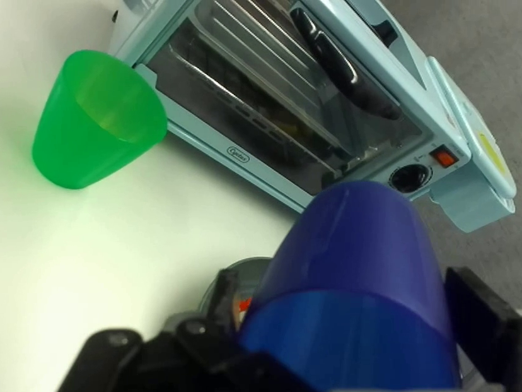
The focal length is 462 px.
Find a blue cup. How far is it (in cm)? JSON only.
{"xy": [352, 284], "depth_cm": 13.1}
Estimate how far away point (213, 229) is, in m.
0.448
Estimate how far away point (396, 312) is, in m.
0.126
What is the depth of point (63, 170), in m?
0.328
